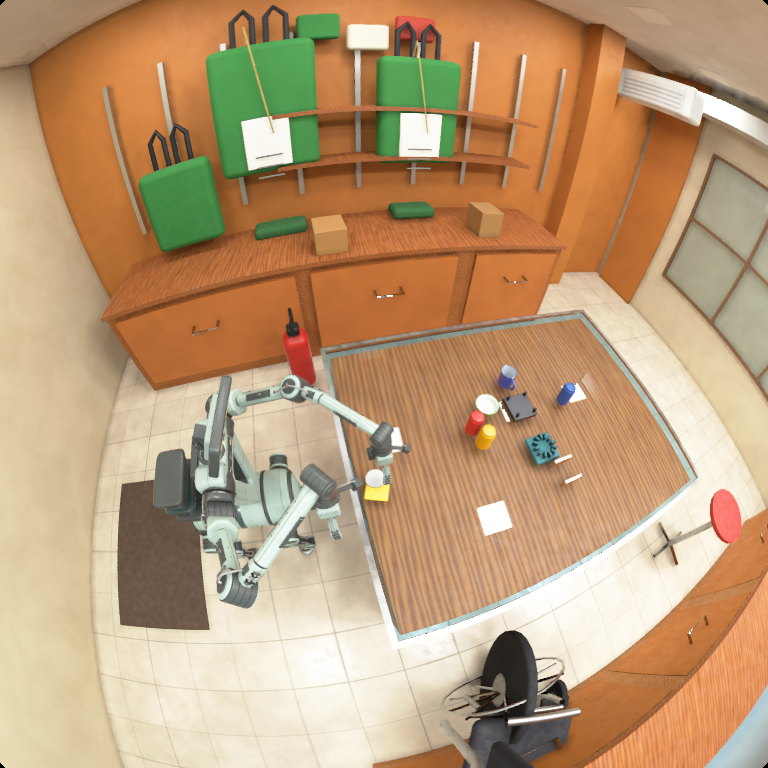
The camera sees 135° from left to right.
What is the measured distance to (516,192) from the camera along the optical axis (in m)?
2.77

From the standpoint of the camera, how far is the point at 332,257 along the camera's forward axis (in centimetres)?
205.2

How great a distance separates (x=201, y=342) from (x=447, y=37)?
315.1 centimetres

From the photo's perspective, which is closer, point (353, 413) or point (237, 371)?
point (353, 413)

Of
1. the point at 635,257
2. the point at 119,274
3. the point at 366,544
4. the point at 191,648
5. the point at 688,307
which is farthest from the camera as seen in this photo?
the point at 635,257

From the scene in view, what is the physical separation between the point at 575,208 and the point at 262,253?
3.19 m

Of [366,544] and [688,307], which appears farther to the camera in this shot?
[688,307]

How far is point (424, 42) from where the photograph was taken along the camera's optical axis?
4.509 feet

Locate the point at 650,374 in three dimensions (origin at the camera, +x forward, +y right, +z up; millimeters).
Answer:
(2697, 2889, 103)

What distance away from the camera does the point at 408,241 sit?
2214 millimetres

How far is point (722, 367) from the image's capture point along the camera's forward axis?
7.290 feet

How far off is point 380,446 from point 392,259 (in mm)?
1652

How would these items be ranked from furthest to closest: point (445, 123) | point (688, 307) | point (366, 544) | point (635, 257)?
point (635, 257) → point (688, 307) → point (445, 123) → point (366, 544)

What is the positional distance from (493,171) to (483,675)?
3.93 meters

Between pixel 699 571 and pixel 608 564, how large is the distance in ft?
3.53

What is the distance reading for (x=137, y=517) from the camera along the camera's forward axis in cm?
174.0

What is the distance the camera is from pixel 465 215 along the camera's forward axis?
8.567ft

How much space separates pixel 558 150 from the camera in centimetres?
241.1

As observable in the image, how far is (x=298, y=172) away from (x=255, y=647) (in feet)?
10.88

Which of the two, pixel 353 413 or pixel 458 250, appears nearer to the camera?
pixel 353 413

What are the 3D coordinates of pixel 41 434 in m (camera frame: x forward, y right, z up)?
(1.316, -2.349, -0.346)

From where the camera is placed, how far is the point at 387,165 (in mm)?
2344

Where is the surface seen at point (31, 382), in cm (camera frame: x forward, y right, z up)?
(127.6, -241.3, 1.0)
